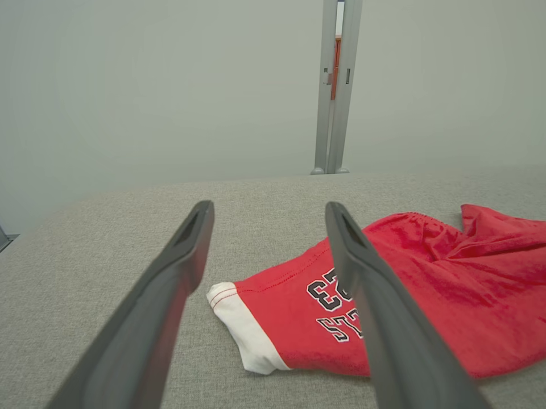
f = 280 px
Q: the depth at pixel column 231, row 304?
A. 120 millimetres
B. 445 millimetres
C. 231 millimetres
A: C.
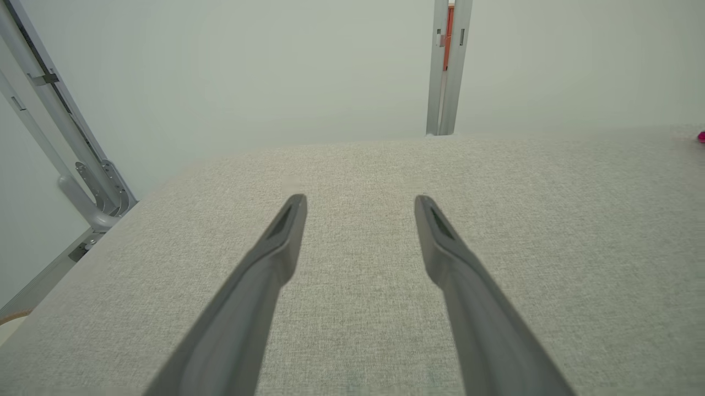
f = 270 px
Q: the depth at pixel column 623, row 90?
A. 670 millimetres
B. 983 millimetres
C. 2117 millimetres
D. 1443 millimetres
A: A.
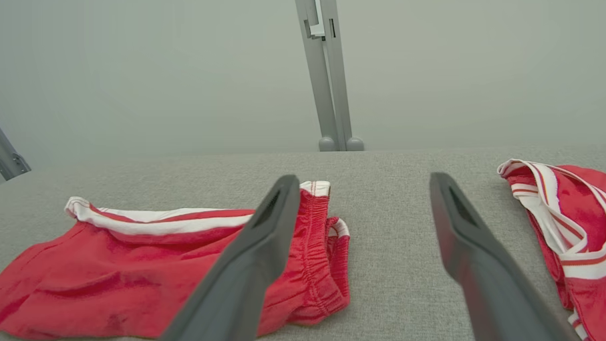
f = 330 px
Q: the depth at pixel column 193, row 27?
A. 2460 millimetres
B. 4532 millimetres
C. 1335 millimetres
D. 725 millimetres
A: D.
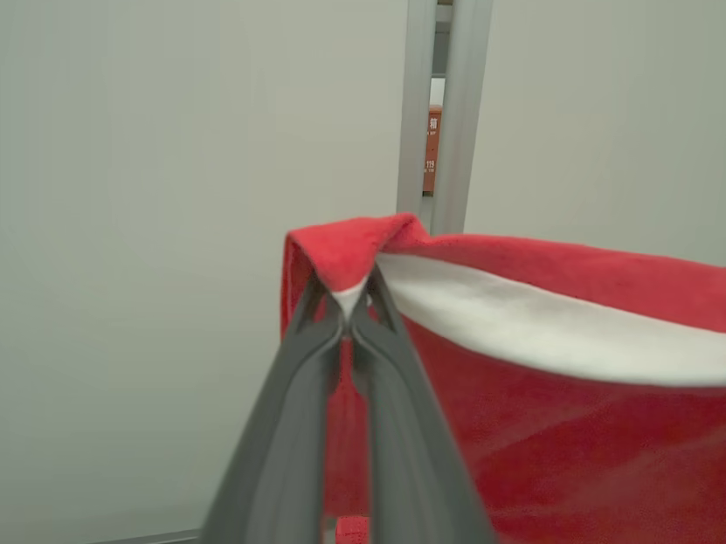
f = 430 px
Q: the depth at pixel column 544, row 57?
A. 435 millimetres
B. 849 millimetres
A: A.
